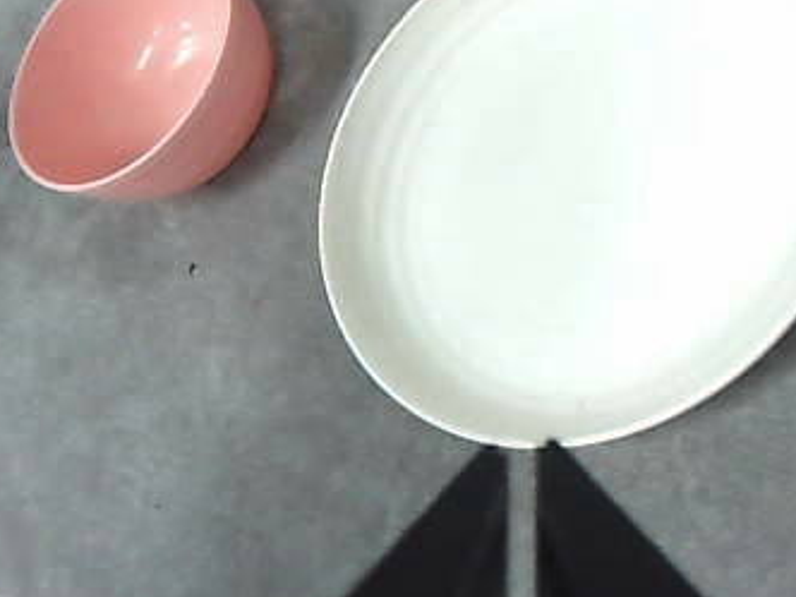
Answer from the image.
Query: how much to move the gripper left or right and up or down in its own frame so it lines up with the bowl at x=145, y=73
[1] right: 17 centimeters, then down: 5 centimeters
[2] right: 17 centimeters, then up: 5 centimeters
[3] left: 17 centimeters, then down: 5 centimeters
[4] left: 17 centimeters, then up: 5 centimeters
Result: [3]
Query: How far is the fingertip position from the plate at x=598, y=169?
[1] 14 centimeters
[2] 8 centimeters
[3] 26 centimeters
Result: [3]
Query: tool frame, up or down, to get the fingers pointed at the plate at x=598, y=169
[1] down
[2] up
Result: [1]
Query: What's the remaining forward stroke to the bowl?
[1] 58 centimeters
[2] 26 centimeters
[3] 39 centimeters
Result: [3]
